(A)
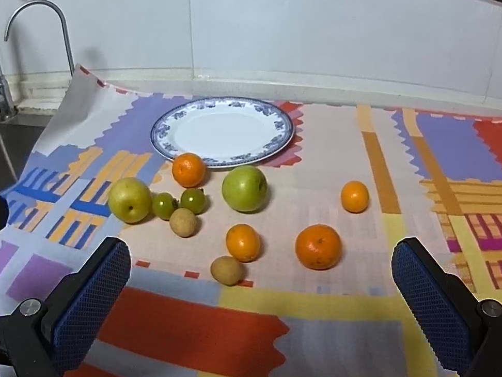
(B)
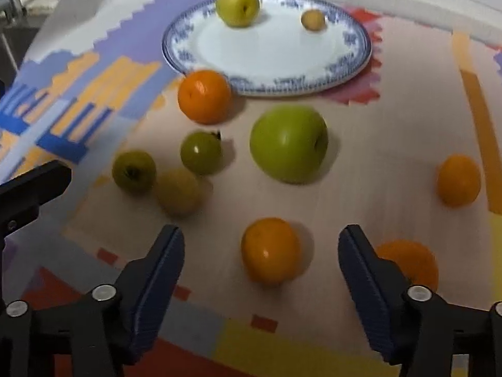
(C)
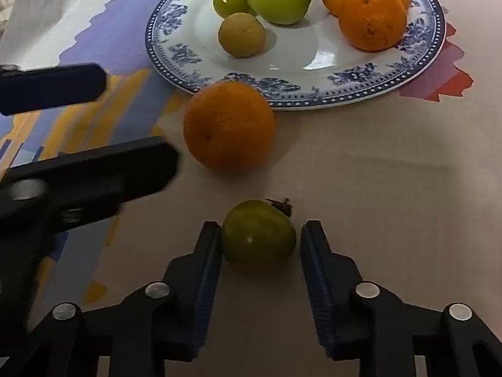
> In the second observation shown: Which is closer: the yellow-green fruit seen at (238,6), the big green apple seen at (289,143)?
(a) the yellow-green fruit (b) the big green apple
b
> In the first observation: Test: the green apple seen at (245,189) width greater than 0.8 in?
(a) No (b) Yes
b
